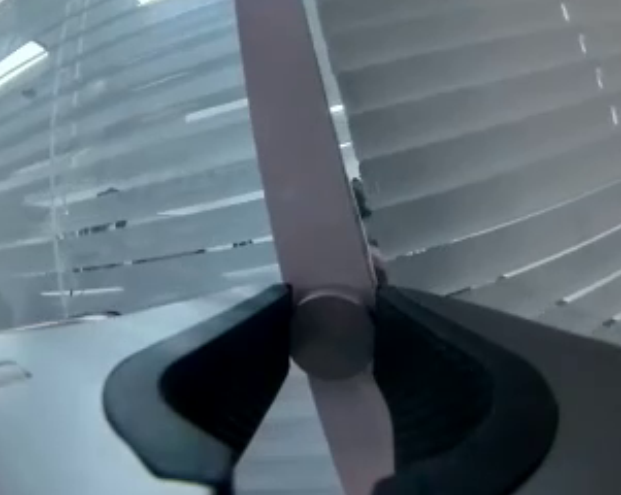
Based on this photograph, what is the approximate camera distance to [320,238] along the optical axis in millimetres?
114

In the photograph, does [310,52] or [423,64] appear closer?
[310,52]

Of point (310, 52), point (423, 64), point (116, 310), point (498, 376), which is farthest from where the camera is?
point (116, 310)

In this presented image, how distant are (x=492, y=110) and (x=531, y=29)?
0.206 ft

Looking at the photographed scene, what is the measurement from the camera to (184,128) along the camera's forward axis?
16.2 cm

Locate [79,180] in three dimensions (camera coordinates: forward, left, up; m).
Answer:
(0.177, 0.150, 0.033)

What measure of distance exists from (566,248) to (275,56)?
0.554ft

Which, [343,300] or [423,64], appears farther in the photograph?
[423,64]

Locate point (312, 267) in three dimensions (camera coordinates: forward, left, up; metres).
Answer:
(0.116, -0.001, -0.007)

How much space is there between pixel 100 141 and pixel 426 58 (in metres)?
0.205

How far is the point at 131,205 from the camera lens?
0.171 meters

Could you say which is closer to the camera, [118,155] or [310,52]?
[310,52]

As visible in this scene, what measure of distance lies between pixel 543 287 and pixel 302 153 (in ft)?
0.450

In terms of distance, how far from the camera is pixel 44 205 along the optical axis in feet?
0.602

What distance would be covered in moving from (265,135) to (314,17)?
93 mm

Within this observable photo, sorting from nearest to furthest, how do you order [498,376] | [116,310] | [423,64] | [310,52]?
1. [498,376]
2. [310,52]
3. [423,64]
4. [116,310]

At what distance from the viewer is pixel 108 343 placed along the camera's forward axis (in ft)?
0.587

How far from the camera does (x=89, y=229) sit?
17.8 centimetres

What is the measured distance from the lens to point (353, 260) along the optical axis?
113 mm

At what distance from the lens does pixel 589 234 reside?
0.439ft

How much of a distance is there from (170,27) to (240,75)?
0.221 ft

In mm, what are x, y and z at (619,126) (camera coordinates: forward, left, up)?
(122, -178, 53)

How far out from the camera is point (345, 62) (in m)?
0.143
